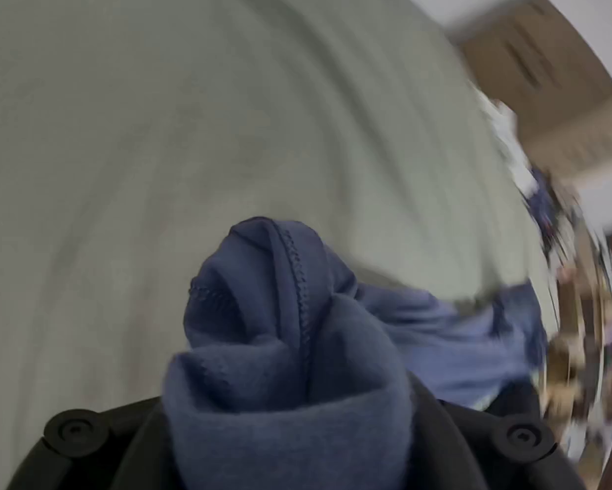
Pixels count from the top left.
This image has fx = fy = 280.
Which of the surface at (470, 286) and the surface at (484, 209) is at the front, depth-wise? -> The surface at (470, 286)
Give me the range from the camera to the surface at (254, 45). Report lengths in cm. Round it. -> Around 24 cm
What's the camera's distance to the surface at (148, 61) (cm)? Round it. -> Around 17 cm
